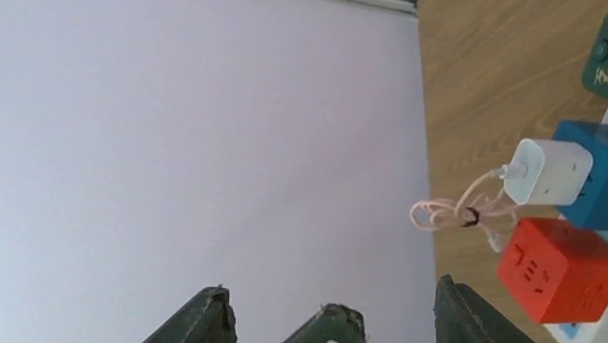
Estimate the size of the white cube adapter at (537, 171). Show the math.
Physical size ≈ 5.5 cm
Edges: (507, 170), (588, 175)
Size in the image = √((588 − 507)² + (175 − 170)²) = 81 px
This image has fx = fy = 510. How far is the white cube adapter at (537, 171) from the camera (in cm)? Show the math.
Distance from the camera = focal length × physical size / size in the image = 510 × 5.5 / 81 = 34.6 cm
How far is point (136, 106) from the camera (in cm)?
65.8
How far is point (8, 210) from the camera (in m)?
0.57
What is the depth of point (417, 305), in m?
0.70
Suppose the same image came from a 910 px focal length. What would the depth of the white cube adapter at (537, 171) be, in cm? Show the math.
Distance from the camera = focal length × physical size / size in the image = 910 × 5.5 / 81 = 61.8 cm
